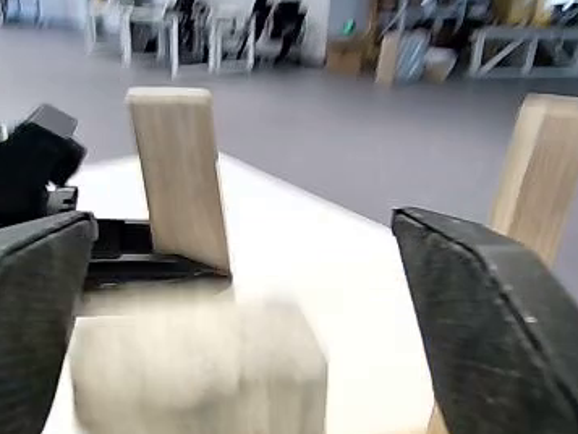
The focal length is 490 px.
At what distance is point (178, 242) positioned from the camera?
221 millimetres

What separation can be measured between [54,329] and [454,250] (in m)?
0.066

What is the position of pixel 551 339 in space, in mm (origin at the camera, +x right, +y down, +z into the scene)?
(30, 14, 63)

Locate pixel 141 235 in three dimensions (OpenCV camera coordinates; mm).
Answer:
(-74, 9, 240)

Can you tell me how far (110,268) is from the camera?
216 millimetres

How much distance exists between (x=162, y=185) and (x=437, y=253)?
0.154 metres

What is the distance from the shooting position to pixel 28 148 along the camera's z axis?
194 mm

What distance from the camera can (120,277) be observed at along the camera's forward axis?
21.6cm

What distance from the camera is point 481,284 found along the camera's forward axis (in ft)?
0.236

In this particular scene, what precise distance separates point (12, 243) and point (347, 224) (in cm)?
59.7

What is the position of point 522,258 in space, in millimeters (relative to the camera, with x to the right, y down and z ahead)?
(32, 6, 74)

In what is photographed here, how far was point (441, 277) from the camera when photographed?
83mm

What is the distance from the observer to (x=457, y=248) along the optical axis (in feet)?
0.259

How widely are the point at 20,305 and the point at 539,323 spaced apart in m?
0.069

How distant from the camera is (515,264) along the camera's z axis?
0.073 metres

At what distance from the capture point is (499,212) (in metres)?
0.252
